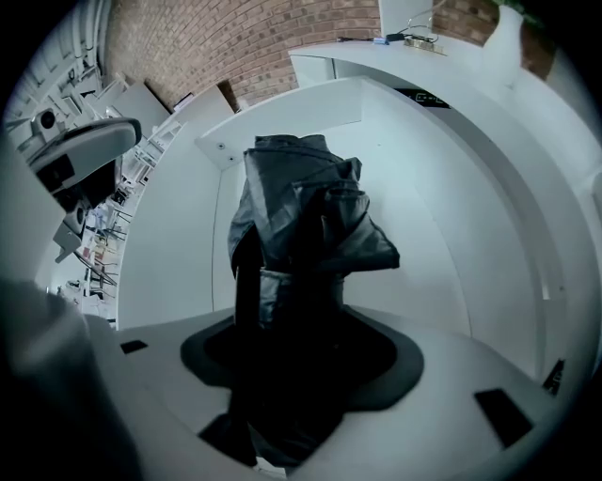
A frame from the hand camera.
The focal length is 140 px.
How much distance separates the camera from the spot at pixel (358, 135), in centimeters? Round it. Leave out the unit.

19

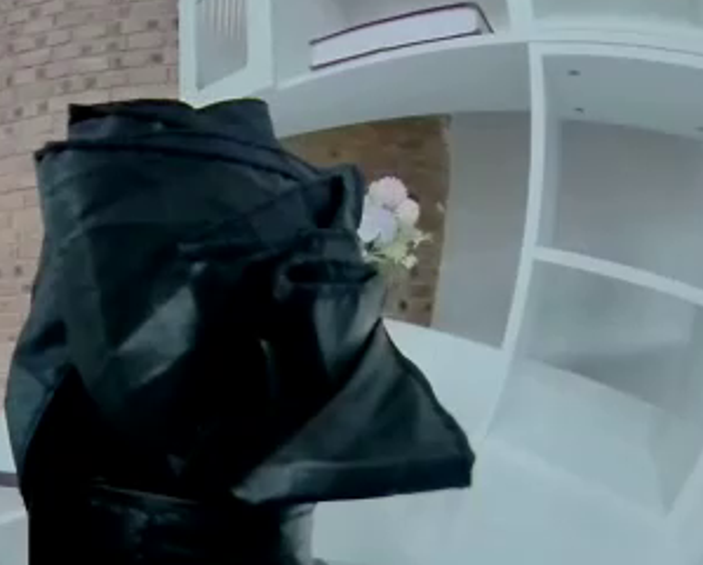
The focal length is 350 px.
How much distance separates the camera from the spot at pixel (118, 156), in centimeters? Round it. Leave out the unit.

7

